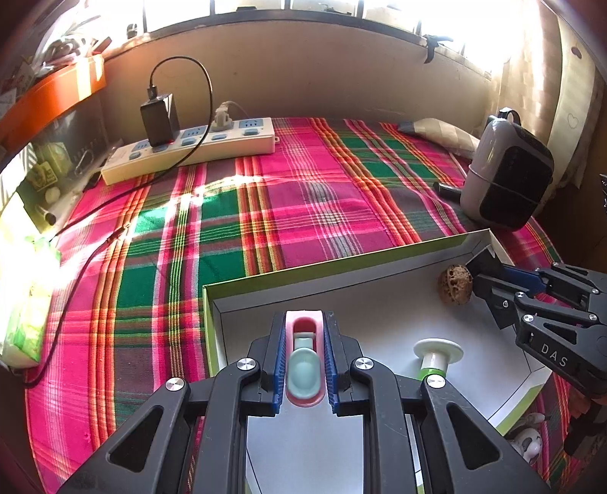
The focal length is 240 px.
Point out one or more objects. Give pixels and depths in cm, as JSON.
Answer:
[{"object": "brown pitted nut", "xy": [455, 284], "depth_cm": 14.5}, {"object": "white power strip", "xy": [220, 147], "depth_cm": 25.8}, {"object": "pale green lever", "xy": [303, 366], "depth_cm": 9.3}, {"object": "green-and-white spool", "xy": [436, 354], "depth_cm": 10.9}]

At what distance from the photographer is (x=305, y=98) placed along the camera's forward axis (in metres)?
0.40

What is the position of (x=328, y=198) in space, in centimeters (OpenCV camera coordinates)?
(2.4, -4.6, 22.3)

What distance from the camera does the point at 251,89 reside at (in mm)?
369

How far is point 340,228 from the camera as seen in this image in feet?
0.66

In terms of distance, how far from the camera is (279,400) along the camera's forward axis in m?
0.07

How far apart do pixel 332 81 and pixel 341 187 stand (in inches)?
11.87

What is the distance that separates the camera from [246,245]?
0.18 m

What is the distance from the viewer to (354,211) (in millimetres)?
217

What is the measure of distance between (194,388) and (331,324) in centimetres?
6.5

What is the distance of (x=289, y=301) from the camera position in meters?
0.15

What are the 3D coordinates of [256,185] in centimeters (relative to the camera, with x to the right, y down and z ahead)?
(-4.8, -6.2, 23.1)

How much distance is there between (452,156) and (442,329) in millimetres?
351

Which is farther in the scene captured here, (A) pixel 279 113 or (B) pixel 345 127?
(A) pixel 279 113

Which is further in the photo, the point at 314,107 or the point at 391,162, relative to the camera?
the point at 314,107

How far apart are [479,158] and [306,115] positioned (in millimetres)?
350

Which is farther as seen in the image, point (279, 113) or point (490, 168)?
point (279, 113)

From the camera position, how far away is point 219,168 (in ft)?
0.83
